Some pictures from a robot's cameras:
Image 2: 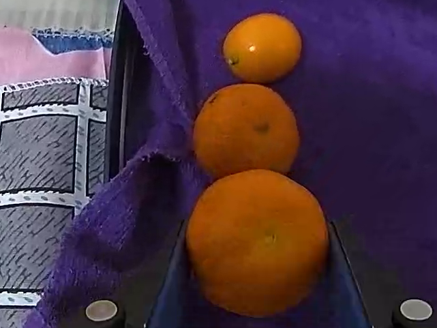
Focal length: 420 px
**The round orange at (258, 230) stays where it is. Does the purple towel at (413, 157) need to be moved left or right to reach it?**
Left.

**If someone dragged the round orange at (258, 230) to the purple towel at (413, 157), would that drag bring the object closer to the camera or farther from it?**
Farther.

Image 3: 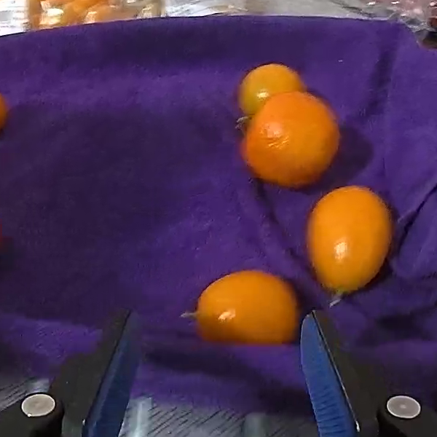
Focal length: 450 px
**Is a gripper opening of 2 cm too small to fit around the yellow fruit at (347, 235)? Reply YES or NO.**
YES.

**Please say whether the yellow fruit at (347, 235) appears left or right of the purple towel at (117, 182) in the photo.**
Right.

